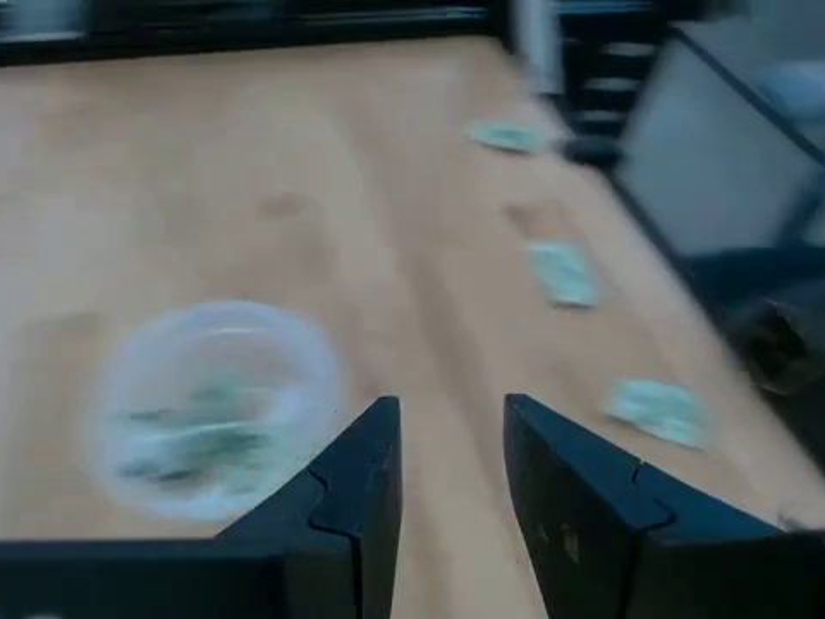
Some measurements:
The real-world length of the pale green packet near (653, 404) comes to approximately 6 cm.
